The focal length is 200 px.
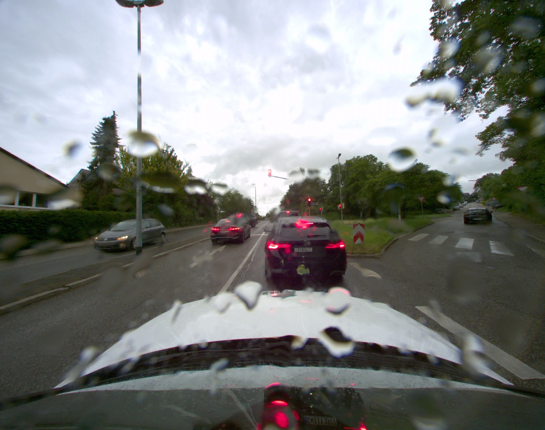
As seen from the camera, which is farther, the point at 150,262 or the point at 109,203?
the point at 109,203

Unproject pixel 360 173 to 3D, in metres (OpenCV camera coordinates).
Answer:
(19.14, -9.02, 46.54)

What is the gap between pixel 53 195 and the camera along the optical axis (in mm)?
20313

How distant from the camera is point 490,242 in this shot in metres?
8.89

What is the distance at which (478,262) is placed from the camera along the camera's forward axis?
5812mm

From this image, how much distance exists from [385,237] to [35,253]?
701 inches

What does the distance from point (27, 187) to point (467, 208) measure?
1565 inches

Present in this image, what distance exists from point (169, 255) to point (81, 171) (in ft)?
126

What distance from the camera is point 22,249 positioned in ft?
37.7

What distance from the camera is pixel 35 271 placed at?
6.45 metres

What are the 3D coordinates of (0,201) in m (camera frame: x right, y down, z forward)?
(-23.44, -1.03, 17.30)

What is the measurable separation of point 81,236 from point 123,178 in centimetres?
1218

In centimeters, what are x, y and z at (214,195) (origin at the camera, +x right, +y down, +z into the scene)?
(-2102, -617, 6982)

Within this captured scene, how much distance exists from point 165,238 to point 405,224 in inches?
684

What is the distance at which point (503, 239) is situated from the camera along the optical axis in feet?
31.5

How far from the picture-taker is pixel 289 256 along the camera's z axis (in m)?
4.26

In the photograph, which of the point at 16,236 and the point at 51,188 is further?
the point at 51,188

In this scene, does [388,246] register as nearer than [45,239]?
Yes

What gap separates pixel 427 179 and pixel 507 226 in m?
5.97

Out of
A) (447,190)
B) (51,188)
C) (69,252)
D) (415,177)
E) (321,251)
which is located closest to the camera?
(321,251)

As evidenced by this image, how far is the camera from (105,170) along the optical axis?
24.9m

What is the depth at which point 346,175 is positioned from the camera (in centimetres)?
4874

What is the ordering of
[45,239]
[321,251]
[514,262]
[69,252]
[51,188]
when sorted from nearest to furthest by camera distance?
[321,251]
[514,262]
[69,252]
[45,239]
[51,188]
